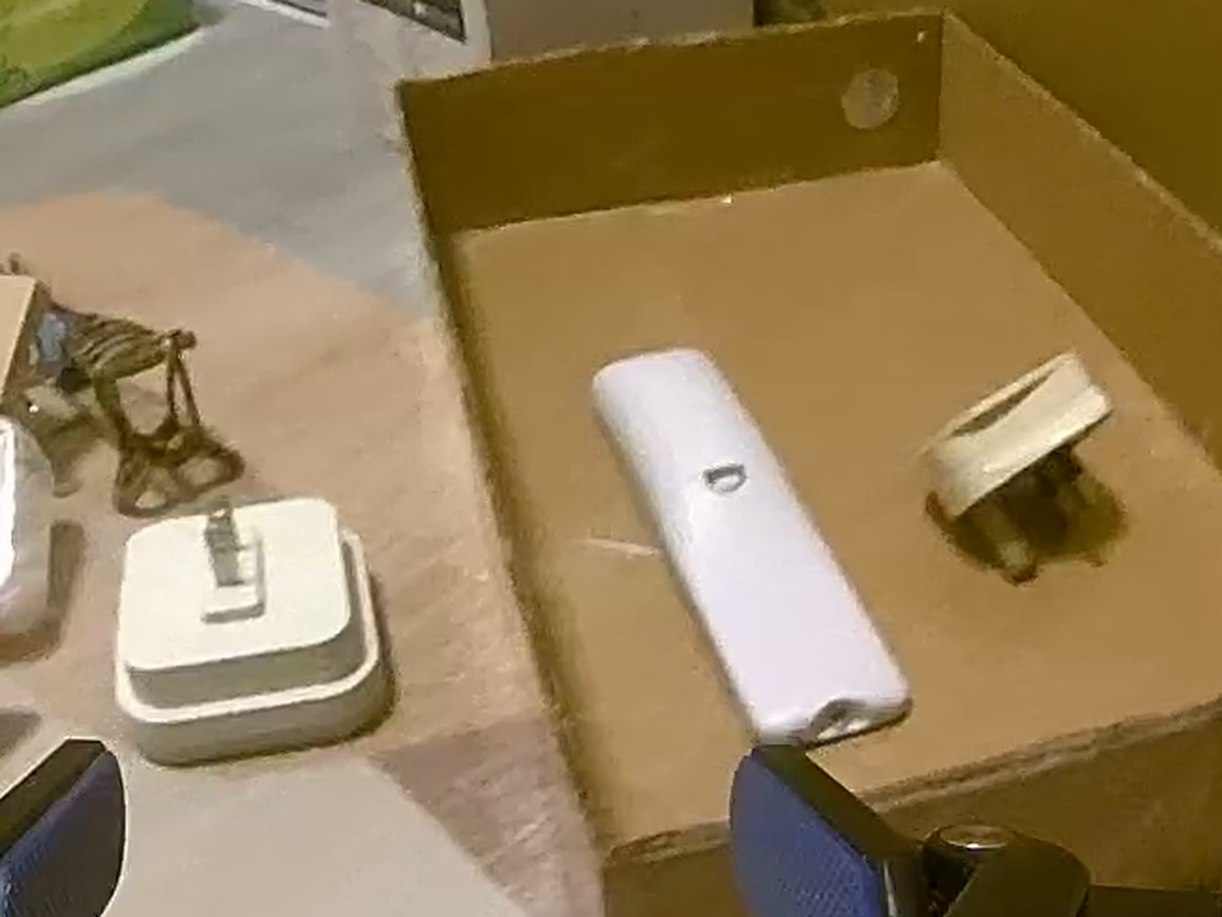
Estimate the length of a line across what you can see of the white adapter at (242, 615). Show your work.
Real size ≈ 5.9 cm
Edge pixels: (227, 506), (262, 751)
Size in the image = √((262 - 227)² + (751 - 506)²) = 247 px
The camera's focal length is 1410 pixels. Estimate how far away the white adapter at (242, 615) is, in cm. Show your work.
Depth = focal length × real size / size in the image = 1410 × 5.9 / 247 = 33.7 cm
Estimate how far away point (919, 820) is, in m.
0.216
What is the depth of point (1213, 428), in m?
0.354
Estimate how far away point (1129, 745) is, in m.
0.215
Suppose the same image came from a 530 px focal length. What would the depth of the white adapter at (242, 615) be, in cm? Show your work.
Depth = focal length × real size / size in the image = 530 × 5.9 / 247 = 12.7 cm
